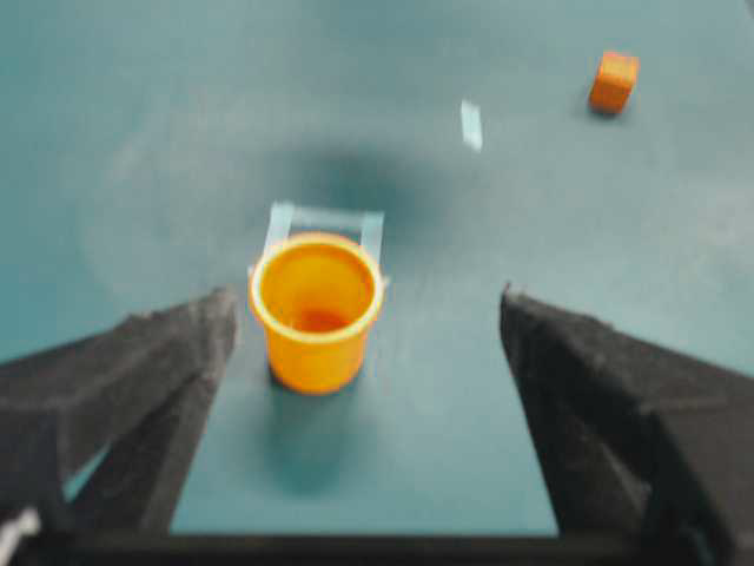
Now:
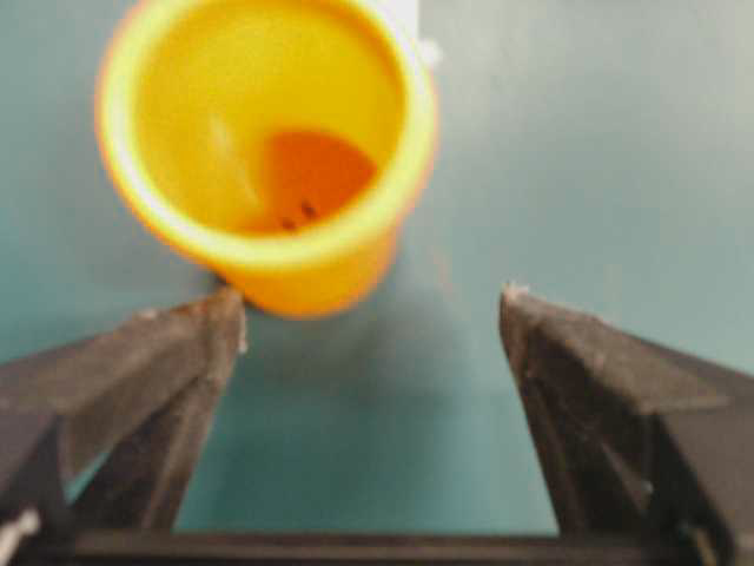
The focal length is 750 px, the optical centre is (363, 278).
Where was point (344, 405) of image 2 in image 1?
[329, 444]
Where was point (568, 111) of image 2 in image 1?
[447, 317]
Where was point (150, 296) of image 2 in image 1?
[235, 387]
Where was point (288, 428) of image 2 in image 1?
[300, 453]
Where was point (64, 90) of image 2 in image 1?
[198, 289]
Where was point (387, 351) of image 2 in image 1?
[352, 421]
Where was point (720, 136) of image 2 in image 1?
hidden
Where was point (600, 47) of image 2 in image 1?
[465, 288]
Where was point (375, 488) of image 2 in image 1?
[342, 484]
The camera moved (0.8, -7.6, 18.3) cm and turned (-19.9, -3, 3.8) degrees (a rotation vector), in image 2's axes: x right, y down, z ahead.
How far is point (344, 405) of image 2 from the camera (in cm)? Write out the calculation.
In image 1: (329, 444)
Lens distortion: small
With the camera's turn undone = (329, 444) rotated by (19.9, 3, -3.8) degrees = (371, 181)
Shift in y = 181 - 405 = -224 px
Pixels from centre = 181 - 278 = -97 px
Depth = (focal length * move down - pixels from centre * move ahead) / shift = (750 * (-7.6) - (-97) * 18.3) / (-224) = (-5700 - (-1775.1)) / (-224) = -3924.9 / (-224) = 17.5 cm
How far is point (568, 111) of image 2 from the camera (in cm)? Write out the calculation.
In image 1: (447, 317)
Lens distortion: small
With the camera's turn undone = (447, 317) rotated by (19.9, 3, -3.8) degrees = (486, 42)
Shift in x = 486 - 568 = -82 px
Pixels from centre = 486 - 363 = 123 px
Depth = (focal length * move right - pixels from centre * move ahead) / shift = (750 * 0.8 - 123 * 18.3) / (-82) = (600 - 2250.9) / (-82) = -1650.9 / (-82) = 20.1 cm
